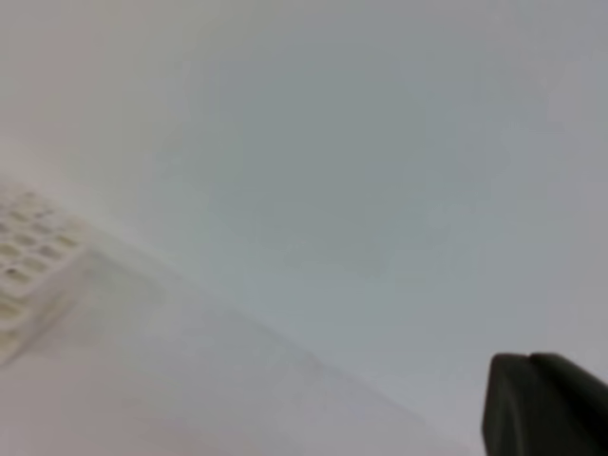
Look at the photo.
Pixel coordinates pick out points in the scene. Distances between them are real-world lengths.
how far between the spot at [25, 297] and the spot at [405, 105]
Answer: Approximately 28.1 cm
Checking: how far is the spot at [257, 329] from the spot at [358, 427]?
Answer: Approximately 12.1 cm
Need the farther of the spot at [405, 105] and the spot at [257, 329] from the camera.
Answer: The spot at [257, 329]
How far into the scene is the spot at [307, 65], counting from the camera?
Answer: Approximately 40.9 cm
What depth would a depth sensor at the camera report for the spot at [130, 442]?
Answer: Approximately 36.9 cm
